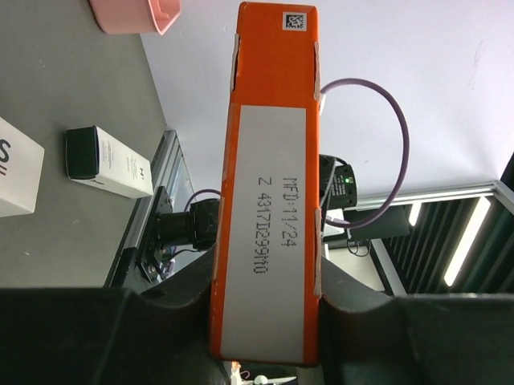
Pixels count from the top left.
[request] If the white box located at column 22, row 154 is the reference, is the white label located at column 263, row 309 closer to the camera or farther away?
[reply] closer
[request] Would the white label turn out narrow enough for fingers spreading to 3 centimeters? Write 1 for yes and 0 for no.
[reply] 1
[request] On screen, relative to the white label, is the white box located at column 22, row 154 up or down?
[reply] up
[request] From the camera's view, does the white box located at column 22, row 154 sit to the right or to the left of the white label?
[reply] left
